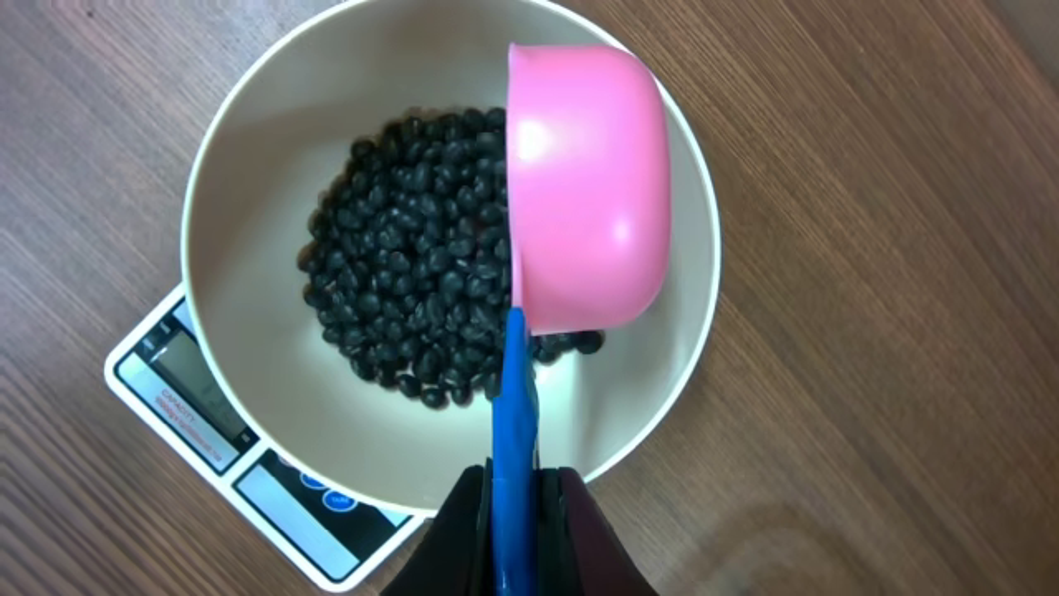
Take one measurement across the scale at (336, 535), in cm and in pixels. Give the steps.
Physical size ~ 15.1 cm
Edge pixels: (136, 328), (379, 563)
Size in pixels = sqrt((379 - 136)**2 + (563 - 328)**2) = 338 px
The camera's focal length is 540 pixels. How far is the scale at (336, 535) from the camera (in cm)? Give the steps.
Depth = focal length * physical size / size in pixels = 540 * 15.1 / 338 = 24.1 cm
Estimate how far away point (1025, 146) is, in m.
0.308
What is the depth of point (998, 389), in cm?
30.6
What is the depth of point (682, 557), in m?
0.283
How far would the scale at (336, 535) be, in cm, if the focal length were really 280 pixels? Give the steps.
Depth = focal length * physical size / size in pixels = 280 * 15.1 / 338 = 12.5 cm
